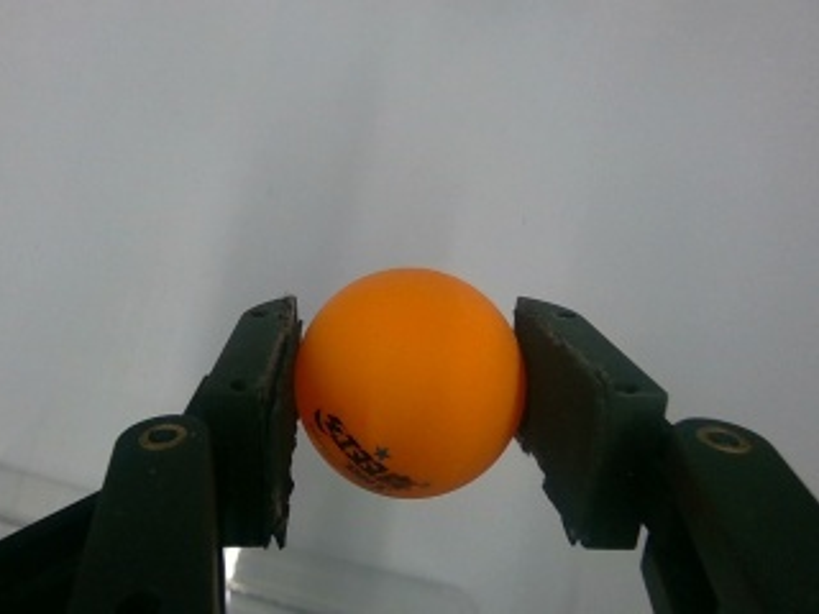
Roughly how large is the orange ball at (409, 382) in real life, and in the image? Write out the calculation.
Real size ≈ 3.4 cm
Edges: (409, 269), (409, 497)
Apparent size = 497 − 269 = 228 px
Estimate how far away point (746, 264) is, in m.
0.233
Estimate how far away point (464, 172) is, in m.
0.268
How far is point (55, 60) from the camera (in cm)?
33.6
